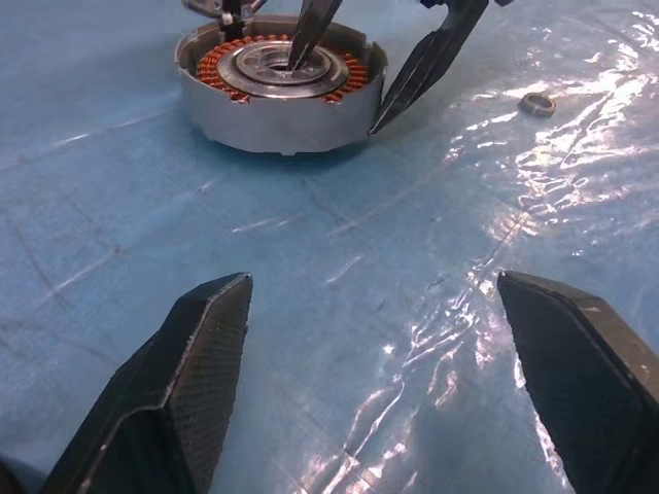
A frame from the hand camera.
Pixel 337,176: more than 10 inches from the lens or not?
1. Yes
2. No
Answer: 2
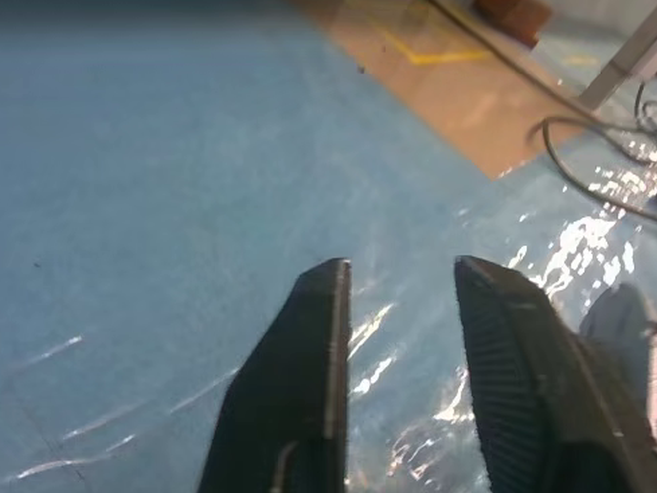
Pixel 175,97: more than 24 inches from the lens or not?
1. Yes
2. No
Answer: 2
